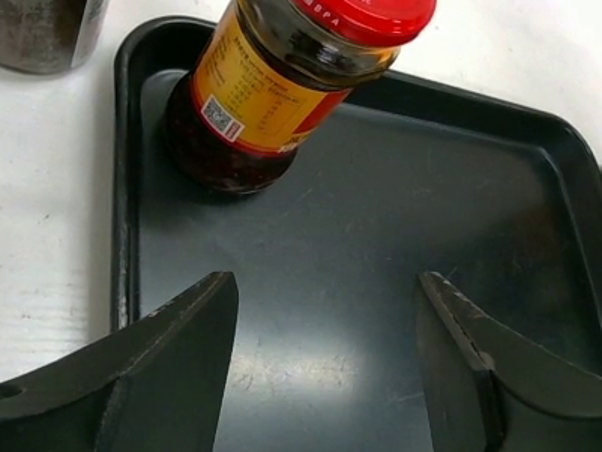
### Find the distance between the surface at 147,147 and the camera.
283 mm

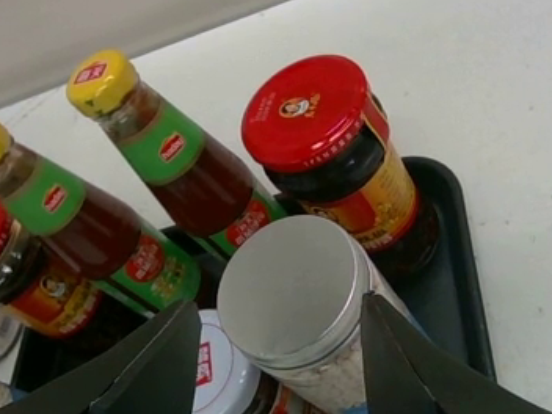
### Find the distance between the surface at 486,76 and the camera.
427 mm

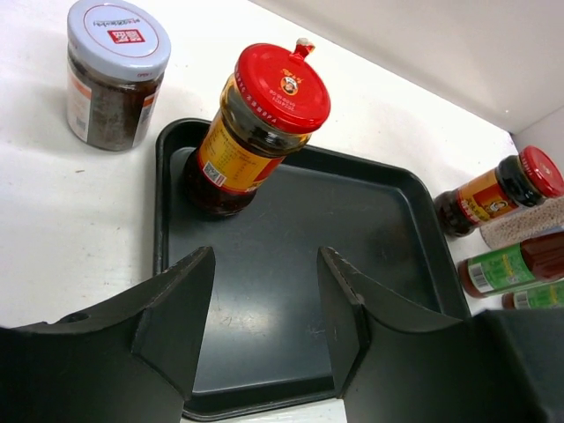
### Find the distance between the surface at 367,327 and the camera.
71 mm

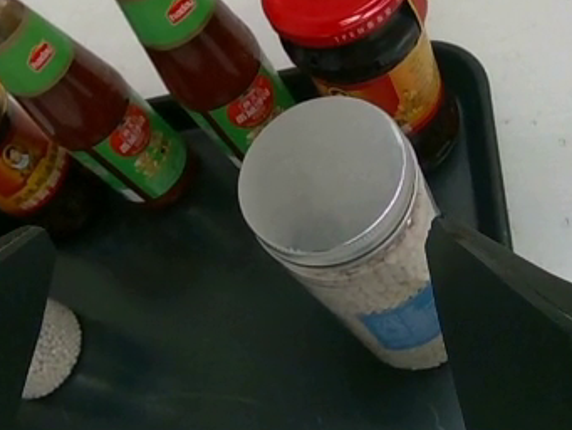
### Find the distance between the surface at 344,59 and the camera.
271 mm

